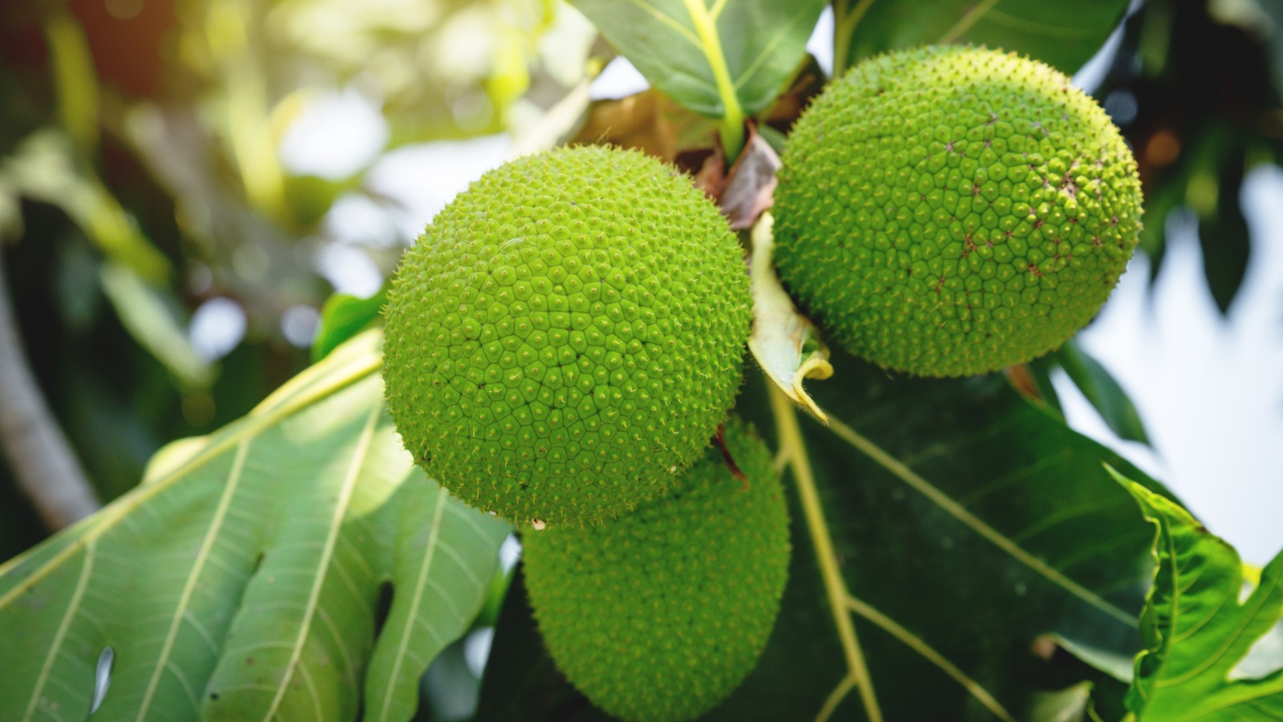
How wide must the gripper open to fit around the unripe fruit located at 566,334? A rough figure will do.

approx. 13cm

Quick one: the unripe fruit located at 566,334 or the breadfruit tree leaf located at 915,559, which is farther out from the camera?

the breadfruit tree leaf

